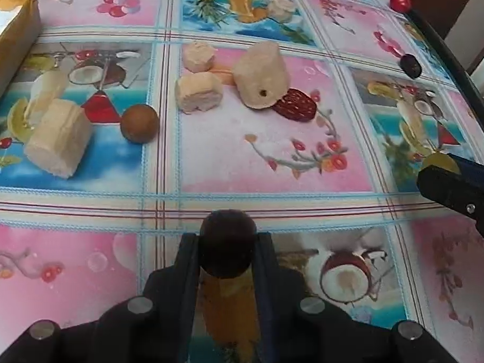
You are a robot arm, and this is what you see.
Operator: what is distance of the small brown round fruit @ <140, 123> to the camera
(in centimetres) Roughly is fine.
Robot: Roughly 17 cm from the viewpoint.
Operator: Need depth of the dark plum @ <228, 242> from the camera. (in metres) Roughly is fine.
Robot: About 0.11 m.
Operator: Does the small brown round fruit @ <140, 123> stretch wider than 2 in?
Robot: nope
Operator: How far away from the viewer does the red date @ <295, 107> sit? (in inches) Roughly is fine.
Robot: Depth: 8 in.
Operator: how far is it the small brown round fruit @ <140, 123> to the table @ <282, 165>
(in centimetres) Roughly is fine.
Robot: Best guess: 9 cm.
